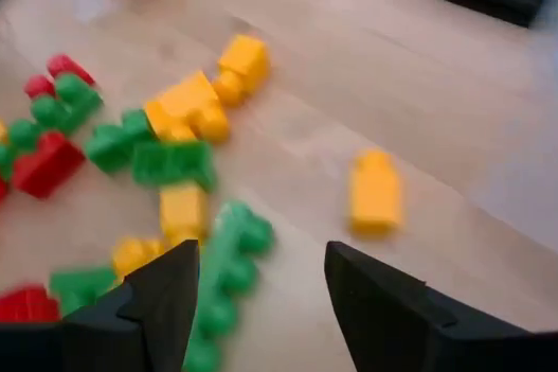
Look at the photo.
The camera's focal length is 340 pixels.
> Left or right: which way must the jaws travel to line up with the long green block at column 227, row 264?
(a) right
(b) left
b
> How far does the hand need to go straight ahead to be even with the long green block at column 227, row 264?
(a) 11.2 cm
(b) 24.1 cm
a
